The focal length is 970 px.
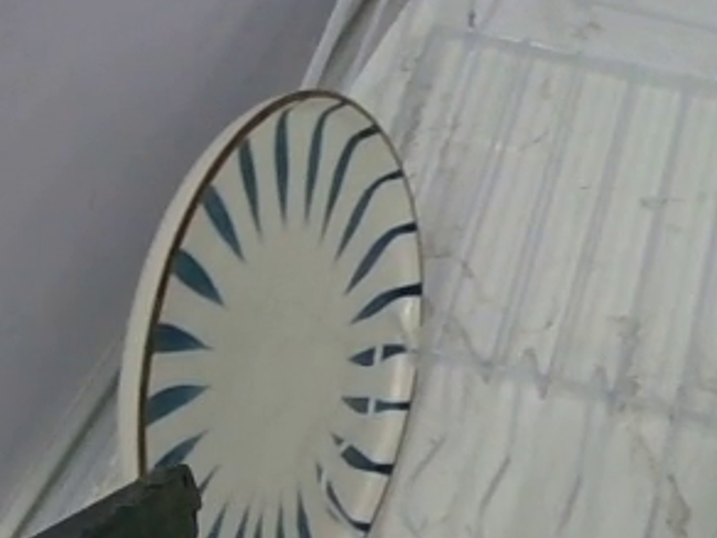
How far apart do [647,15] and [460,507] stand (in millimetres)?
308

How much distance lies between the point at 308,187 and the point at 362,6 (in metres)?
0.26

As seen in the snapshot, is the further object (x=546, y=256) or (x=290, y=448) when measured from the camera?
(x=546, y=256)

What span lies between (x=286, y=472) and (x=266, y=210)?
0.342 feet

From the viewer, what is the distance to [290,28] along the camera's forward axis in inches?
22.58

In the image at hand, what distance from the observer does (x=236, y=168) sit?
32.0cm

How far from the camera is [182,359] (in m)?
0.30

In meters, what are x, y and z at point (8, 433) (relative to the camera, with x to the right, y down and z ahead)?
(-0.167, 0.080, 0.479)

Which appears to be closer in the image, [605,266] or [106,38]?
[106,38]

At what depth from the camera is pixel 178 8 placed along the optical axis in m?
0.48

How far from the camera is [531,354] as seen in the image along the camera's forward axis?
1.536 feet

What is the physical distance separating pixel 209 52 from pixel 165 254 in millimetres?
251

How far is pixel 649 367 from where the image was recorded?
1.506ft

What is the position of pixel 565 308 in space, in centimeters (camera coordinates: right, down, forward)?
(10.5, 2.0, 47.8)

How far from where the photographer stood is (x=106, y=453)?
1.557 feet

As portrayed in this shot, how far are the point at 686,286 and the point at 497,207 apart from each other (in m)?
0.11

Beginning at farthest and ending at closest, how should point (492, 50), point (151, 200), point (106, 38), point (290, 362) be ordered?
point (492, 50) → point (151, 200) → point (106, 38) → point (290, 362)

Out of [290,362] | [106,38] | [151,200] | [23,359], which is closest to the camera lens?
[290,362]

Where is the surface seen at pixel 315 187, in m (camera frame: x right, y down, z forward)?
(-0.015, -0.029, 0.368)

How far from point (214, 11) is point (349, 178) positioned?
16.4cm

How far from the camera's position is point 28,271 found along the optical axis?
0.45 m

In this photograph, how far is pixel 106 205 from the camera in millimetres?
481

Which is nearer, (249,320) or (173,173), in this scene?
(249,320)
